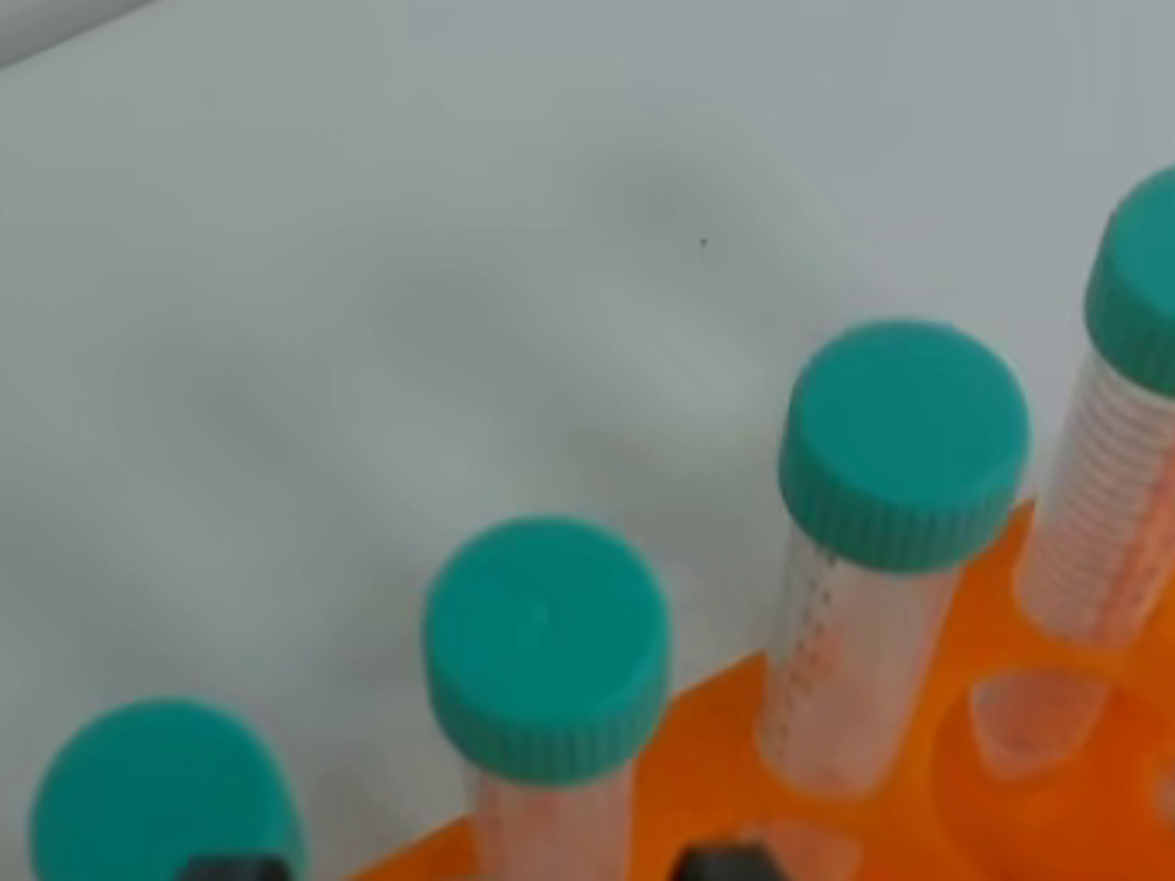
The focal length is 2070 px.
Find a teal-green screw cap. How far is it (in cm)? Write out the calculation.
Location: (169, 783)
Endpoints: (36, 876), (273, 762)
Size in pixels = √((273 − 36)² + (876 − 762)²) = 263 px
Real size ≈ 2.1 cm
Distance = focal length × real size ÷ size in pixels = 2070 × 2.1 ÷ 263 = 16.5 cm
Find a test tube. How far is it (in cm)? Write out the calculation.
Location: (548, 636)
Endpoints: (442, 725), (654, 725)
Size in pixels = 654 − 442 = 212 px
Real size ≈ 1.8 cm
Distance = focal length × real size ÷ size in pixels = 2070 × 1.8 ÷ 212 = 17.6 cm
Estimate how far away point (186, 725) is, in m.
0.17
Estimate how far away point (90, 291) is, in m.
0.35
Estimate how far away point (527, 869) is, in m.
0.20
